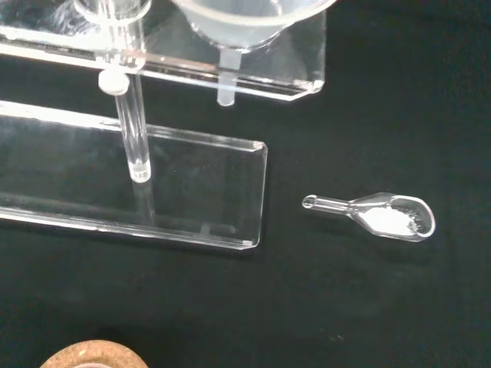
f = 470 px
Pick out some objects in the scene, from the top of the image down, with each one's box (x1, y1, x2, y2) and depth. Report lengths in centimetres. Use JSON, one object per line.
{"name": "white plastic funnel", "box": [173, 0, 336, 106], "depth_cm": 17.5}
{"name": "clear acrylic rack", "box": [0, 0, 335, 250], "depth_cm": 36.9}
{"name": "glass weighing scoop", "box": [302, 192, 436, 242], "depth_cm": 37.7}

